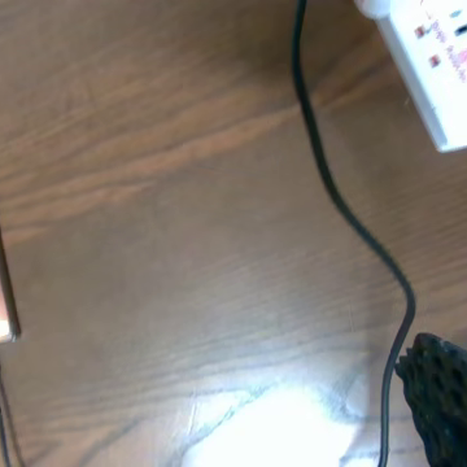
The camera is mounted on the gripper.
How far off is the white adapter block at (x=466, y=65) from whoever took this picture? Tell me briefly. Close to 0.269 meters.
For the gripper to line up with the white adapter block at (x=466, y=65), what vertical move in the gripper frame is needed? Answer in a sentence. Nudge it 0.057 meters up.
how far is the white adapter block at (x=466, y=65) off the gripper centerline, left or right? Tell me briefly. Approximately 0.184 meters right.
